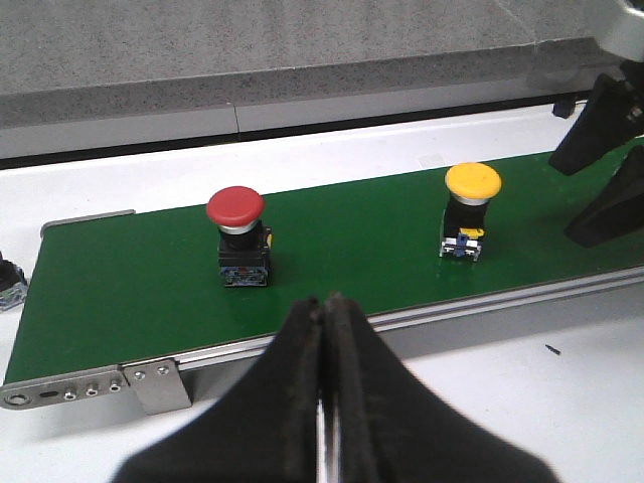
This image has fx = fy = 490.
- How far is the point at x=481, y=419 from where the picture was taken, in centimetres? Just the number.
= 36.9
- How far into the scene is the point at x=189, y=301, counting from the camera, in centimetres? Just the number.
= 36.4
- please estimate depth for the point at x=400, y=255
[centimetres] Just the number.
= 39.2
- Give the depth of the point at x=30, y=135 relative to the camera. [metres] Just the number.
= 0.569
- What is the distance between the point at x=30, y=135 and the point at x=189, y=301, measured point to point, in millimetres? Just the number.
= 349
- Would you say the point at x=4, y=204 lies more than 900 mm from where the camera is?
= no
